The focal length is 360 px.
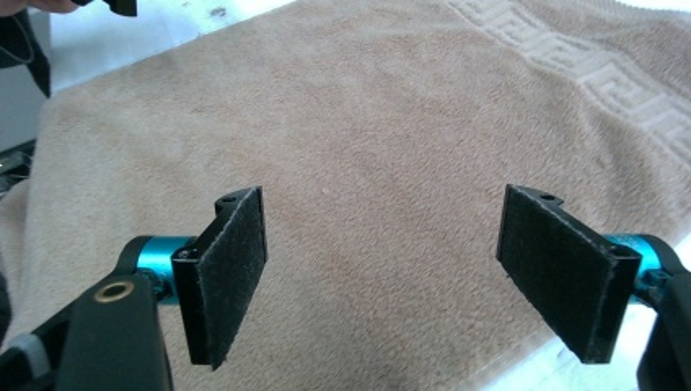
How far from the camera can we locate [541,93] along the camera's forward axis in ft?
0.772

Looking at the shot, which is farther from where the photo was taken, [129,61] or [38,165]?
[129,61]

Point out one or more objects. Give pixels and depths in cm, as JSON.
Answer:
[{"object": "towel", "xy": [359, 139], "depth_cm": 23.2}]

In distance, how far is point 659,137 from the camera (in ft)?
0.664

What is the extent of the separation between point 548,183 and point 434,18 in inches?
7.45

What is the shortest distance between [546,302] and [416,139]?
15.4cm

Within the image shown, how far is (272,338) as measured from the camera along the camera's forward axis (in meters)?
0.164

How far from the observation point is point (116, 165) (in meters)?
0.250

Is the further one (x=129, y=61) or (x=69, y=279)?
(x=129, y=61)

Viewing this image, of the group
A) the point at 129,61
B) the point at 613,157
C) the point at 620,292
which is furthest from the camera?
the point at 129,61

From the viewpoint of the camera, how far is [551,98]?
0.232 metres

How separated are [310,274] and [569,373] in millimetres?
119

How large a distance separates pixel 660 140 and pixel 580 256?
0.619 feet

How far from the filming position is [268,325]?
16.8cm

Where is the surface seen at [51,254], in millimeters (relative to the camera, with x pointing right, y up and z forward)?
(-175, -36, 210)

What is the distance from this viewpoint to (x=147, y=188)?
9.14 inches

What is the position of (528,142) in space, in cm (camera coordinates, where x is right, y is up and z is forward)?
(11.1, 3.2, 21.2)

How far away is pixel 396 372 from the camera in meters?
0.149
